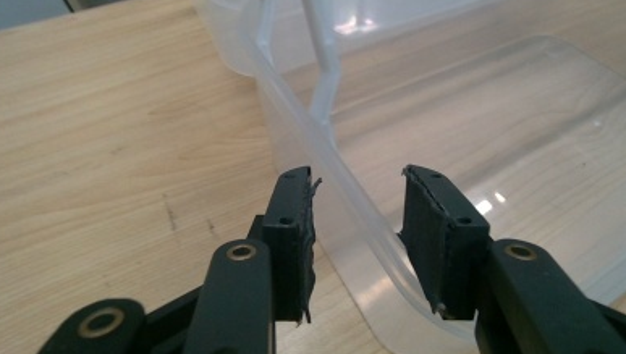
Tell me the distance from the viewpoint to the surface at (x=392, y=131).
10.4 in

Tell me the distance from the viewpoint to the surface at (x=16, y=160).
10.0 in

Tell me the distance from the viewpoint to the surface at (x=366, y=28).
13.5 in

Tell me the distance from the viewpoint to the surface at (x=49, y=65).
12.4 in

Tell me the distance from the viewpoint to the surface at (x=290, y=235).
3.0 in

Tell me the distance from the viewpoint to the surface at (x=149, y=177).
9.6 in

